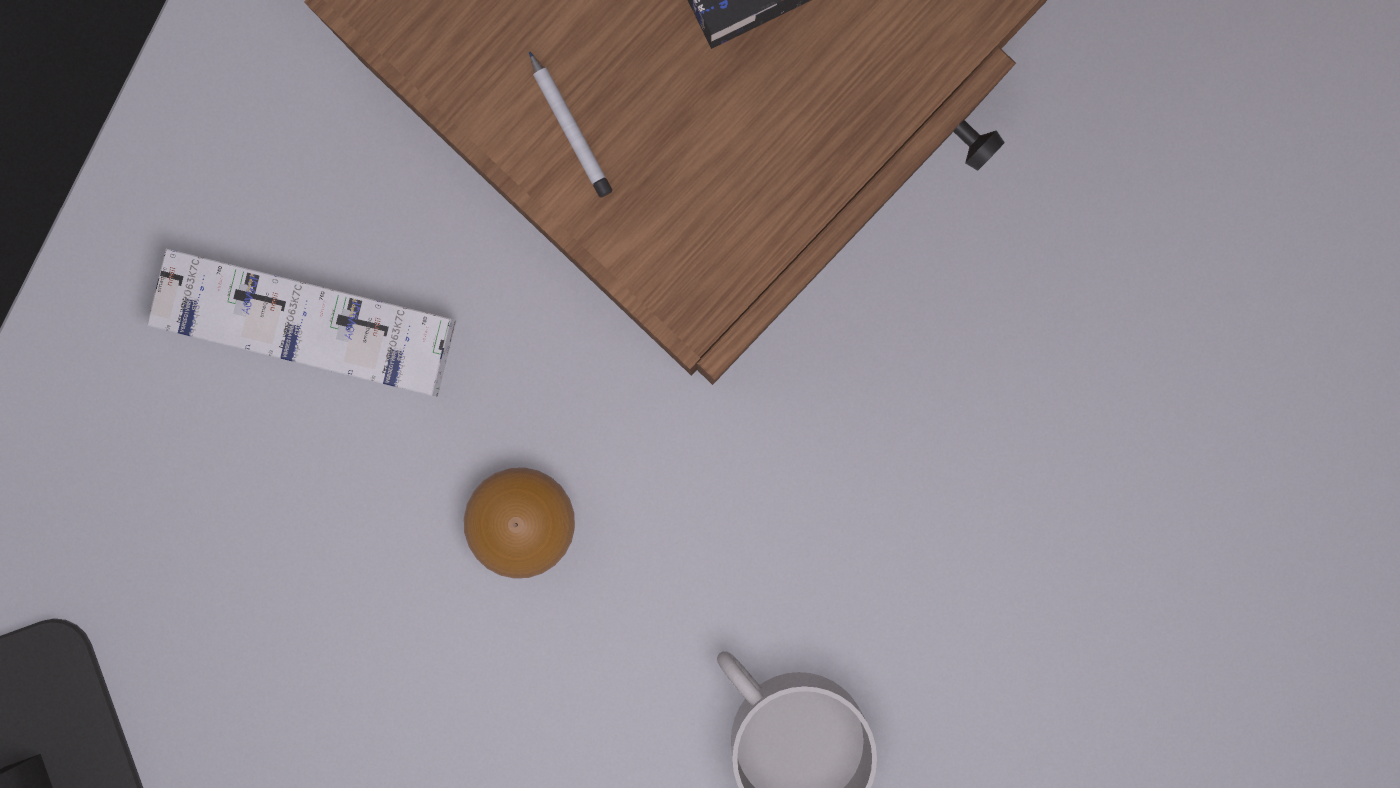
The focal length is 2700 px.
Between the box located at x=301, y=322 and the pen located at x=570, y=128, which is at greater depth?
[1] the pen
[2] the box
2
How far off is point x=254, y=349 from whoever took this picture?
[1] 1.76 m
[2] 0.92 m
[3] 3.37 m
1
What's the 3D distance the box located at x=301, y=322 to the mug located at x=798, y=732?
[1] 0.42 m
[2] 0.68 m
1
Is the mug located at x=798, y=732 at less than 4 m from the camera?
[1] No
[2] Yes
2
